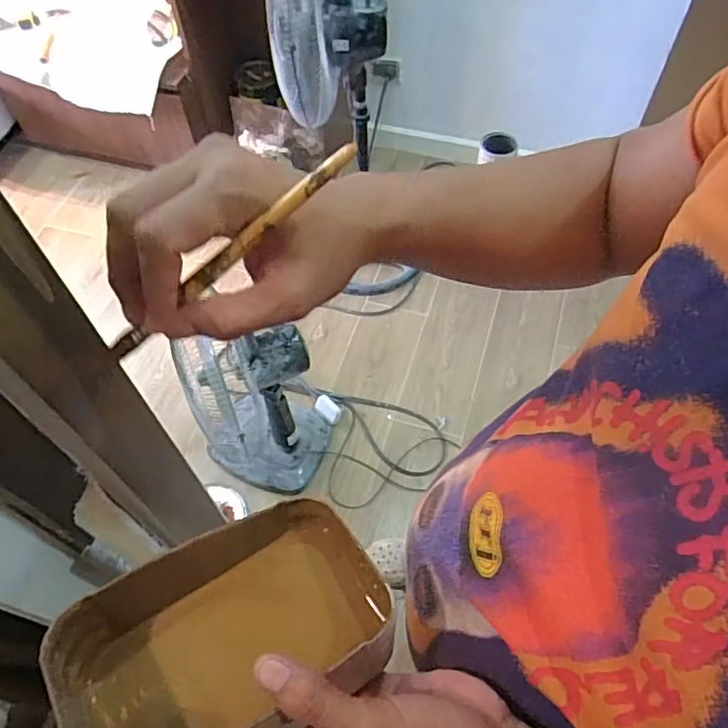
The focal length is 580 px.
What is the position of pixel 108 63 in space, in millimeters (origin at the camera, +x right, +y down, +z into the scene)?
(-887, -1037, 2089)

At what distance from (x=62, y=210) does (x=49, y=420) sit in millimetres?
2228

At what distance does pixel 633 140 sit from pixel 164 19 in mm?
2210

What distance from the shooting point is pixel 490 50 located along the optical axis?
200.8 centimetres

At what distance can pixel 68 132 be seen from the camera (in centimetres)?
222.0

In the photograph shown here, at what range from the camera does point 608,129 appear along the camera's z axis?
2.185m

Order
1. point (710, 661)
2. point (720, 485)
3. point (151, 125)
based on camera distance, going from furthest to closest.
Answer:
point (151, 125)
point (720, 485)
point (710, 661)

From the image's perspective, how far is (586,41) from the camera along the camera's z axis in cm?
195.0

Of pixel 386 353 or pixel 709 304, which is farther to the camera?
pixel 386 353

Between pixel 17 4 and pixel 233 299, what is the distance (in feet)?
8.610

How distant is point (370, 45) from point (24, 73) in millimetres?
1400

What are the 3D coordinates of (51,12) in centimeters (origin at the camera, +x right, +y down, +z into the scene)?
(-112.1, -125.5, 216.8)

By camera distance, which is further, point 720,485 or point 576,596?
point 576,596

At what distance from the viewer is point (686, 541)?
0.243m

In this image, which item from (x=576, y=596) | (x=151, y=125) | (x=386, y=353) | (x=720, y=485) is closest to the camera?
(x=720, y=485)

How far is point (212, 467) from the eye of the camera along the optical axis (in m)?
1.612

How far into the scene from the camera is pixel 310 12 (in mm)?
1406

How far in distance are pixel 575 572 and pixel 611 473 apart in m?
0.057

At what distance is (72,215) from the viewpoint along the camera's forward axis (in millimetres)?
2240

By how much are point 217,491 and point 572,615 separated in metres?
1.173

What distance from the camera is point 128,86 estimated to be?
6.753ft

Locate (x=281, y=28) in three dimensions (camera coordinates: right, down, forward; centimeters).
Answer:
(-18.9, -76.5, 138.4)

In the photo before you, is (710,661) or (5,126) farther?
(5,126)
